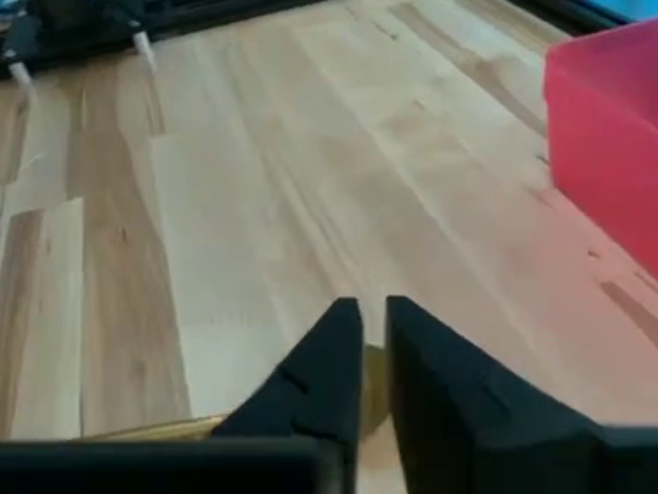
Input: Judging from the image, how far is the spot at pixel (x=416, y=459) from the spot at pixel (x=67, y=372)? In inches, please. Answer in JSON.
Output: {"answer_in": 8.2}
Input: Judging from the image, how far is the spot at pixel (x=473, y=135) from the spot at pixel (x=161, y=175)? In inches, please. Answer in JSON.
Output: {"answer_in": 7.6}
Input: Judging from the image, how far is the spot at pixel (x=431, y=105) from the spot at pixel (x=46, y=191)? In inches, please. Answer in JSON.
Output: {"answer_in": 10.0}
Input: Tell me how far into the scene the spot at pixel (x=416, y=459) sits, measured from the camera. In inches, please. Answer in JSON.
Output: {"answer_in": 3.2}
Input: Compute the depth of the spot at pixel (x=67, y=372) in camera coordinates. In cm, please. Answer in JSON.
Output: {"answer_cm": 24.5}
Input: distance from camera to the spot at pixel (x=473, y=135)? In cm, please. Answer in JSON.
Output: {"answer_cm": 34.0}
